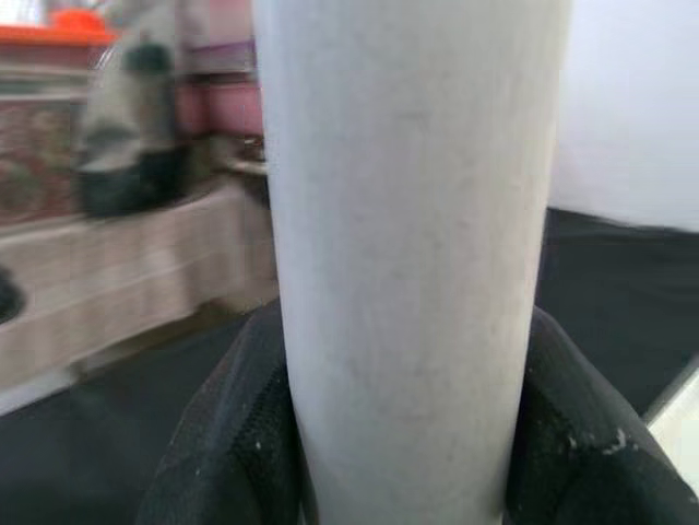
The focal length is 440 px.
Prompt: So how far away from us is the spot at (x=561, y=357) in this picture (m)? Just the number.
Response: 0.065

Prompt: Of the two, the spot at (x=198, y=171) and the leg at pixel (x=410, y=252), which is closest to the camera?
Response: leg at pixel (x=410, y=252)

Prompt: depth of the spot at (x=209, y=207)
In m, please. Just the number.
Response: 0.781

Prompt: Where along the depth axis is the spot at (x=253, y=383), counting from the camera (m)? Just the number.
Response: 0.062

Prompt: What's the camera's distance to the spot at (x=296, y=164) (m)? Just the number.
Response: 0.053

